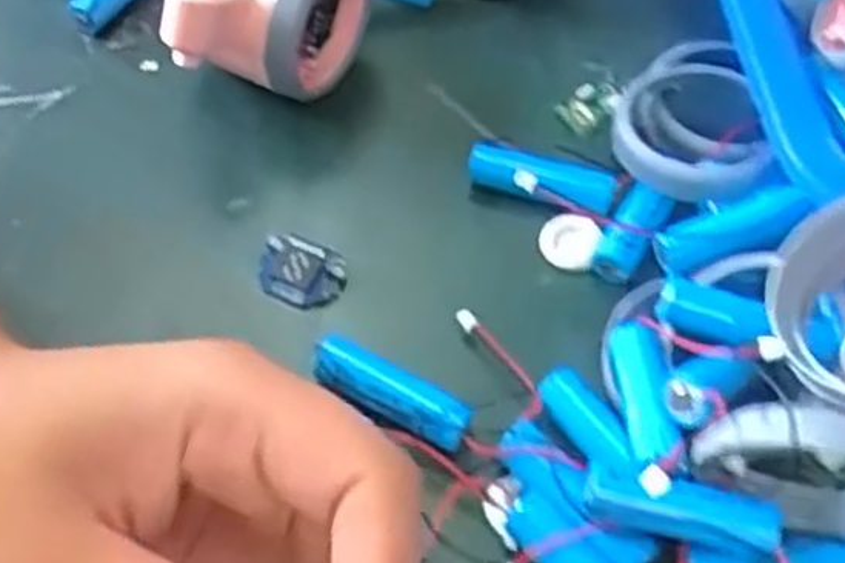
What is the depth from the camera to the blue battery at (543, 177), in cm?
34.3
